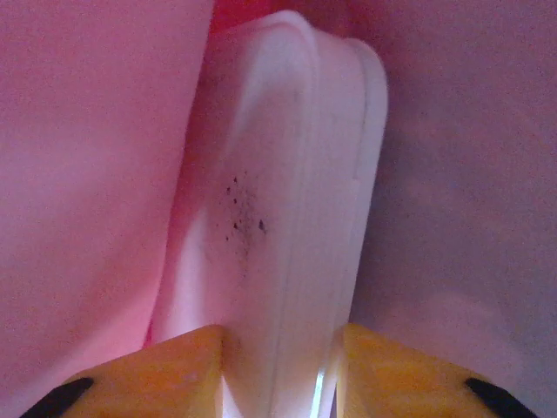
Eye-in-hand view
<question>How far does the camera sit from pixel <294, 62>? Give it in cm. Reply in plain English.</question>
<answer>I'd say 7.1 centimetres.</answer>
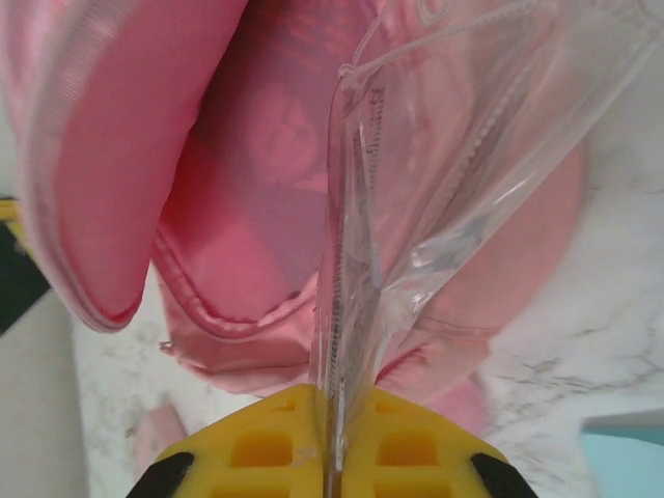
<question>How far does the camera sit from pixel <595, 221>? Give it in cm. Reply in plain English.</question>
<answer>I'd say 18.8 centimetres.</answer>
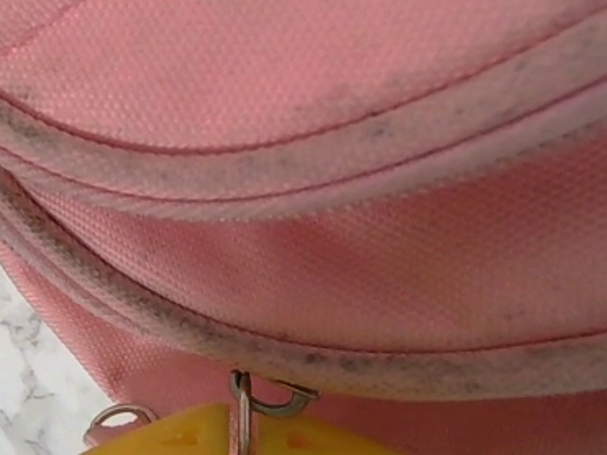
<question>How far does the camera sit from pixel <151, 437>? Give it in cm. Reply in plain English.</question>
<answer>I'd say 8.0 centimetres.</answer>
